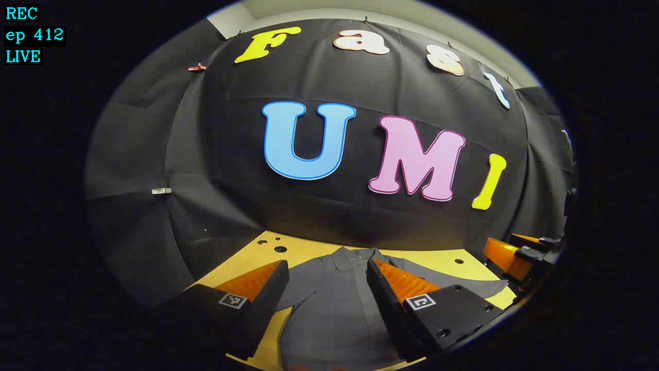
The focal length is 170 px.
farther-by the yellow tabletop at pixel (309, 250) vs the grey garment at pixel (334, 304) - 12 inches
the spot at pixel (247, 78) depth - 19 inches
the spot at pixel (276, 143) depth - 22 inches
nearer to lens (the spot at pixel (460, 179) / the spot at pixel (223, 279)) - the spot at pixel (223, 279)
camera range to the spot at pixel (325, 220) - 26 inches
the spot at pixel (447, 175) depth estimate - 20 inches
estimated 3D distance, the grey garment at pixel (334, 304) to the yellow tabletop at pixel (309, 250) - 13 inches
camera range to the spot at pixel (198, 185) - 23 inches
